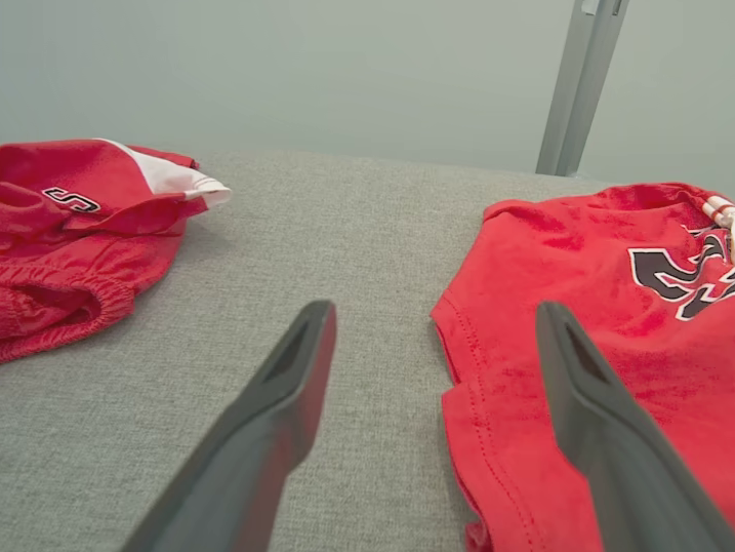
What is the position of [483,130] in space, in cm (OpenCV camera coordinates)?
(15.5, -19.3, 65.8)

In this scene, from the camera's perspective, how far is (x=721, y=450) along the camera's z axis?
184 mm

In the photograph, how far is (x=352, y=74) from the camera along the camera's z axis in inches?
24.86

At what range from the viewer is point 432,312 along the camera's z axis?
0.24 meters

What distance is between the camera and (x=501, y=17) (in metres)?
0.57

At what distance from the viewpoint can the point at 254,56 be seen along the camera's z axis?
2.059 feet

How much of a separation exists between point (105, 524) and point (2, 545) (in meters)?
0.03

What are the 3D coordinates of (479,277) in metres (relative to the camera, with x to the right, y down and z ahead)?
(0.058, 0.001, 0.257)

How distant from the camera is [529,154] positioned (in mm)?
675

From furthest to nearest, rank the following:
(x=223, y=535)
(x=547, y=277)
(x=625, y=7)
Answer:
(x=625, y=7)
(x=547, y=277)
(x=223, y=535)

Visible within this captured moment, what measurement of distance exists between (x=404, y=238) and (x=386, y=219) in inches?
1.00

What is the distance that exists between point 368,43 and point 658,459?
0.62 m

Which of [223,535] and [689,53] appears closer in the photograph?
[223,535]

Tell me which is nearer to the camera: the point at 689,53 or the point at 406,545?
the point at 406,545

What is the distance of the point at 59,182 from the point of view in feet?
0.88

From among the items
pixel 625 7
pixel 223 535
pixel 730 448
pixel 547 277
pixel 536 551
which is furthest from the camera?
pixel 625 7

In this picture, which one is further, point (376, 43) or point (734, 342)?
point (376, 43)

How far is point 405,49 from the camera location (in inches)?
23.90

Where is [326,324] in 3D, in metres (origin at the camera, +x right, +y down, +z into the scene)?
(-0.008, 0.010, 0.102)

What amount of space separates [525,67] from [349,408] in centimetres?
54.4

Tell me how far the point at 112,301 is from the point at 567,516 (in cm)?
20.3

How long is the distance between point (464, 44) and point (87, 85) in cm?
47.2

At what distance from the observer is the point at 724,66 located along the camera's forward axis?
1.904 ft
